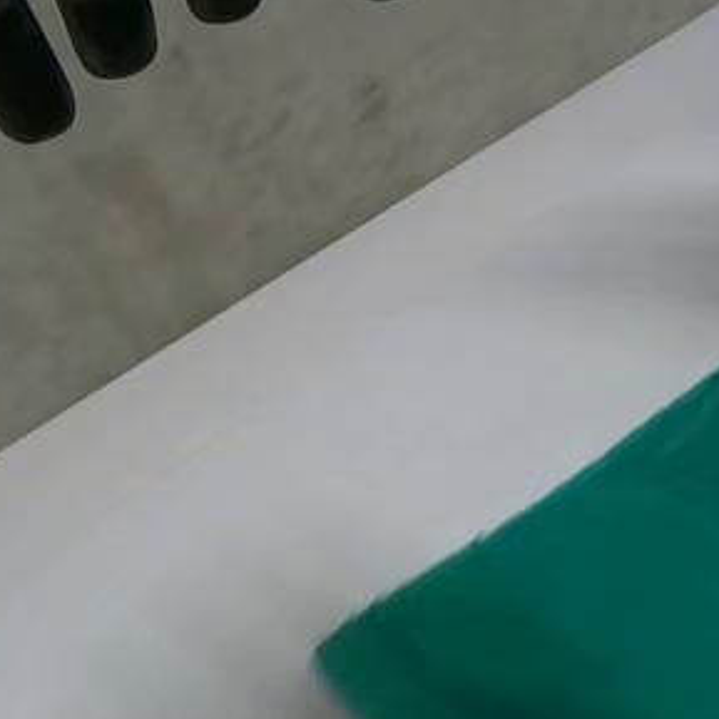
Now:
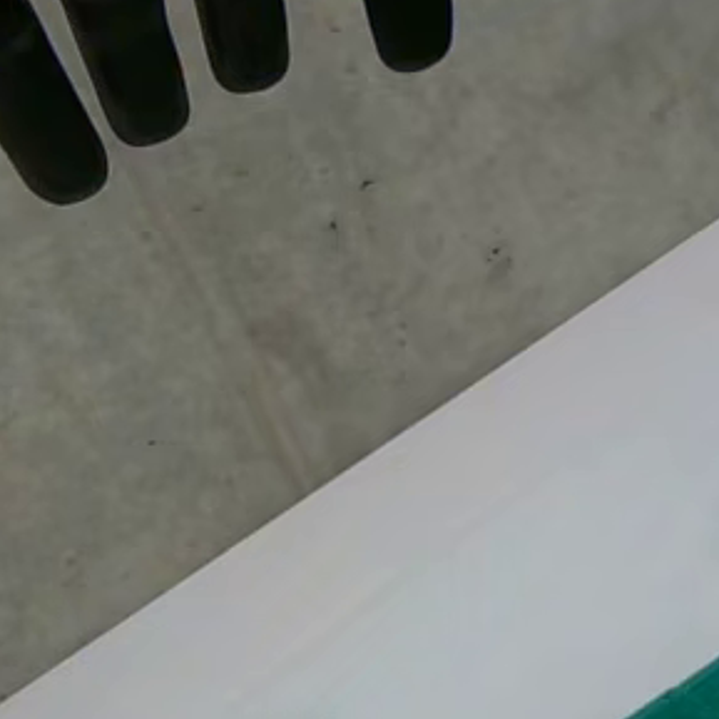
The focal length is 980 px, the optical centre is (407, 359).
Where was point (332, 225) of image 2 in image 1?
[174, 54]
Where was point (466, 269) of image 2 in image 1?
[332, 111]
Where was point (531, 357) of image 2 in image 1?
[404, 209]
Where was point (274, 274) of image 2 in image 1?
[106, 106]
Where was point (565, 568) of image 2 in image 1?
[396, 414]
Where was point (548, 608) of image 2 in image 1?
[370, 456]
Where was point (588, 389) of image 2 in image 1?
[455, 236]
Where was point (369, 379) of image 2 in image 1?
[221, 230]
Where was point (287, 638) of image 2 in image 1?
[94, 500]
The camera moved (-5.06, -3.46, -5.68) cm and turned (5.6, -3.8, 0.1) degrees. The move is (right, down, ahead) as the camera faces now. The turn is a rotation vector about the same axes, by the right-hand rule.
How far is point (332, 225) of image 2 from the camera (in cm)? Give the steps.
Match in image 1: (174, 54)
Lens distortion: small
Corrected for the turn = (174, 54) rotated by (-5.6, 3.8, -0.1) degrees = (246, 160)
Disparity in x = 246 - 332 = -86 px
Pixels from centre = 246 - 407 = -161 px
Depth = (focal length * move right - pixels from centre * move ahead) / disparity = (980 * (-5.06) - (-161) * (-5.68)) / (-86) = (-4958.8 - 914.48) / (-86) = -5873.28 / (-86) = 68.3 cm
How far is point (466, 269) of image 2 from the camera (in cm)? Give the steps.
Match in image 1: (332, 111)
Lens distortion: small
Corrected for the turn = (332, 111) rotated by (-5.6, 3.8, -0.1) degrees = (398, 211)
Disparity in x = 398 - 466 = -68 px
Pixels from centre = 398 - 407 = -9 px
Depth = (focal length * move right - pixels from centre * move ahead) / disparity = (980 * (-5.06) - (-9) * (-5.68)) / (-68) = (-4958.8 - 51.12) / (-68) = -5009.92 / (-68) = 73.7 cm
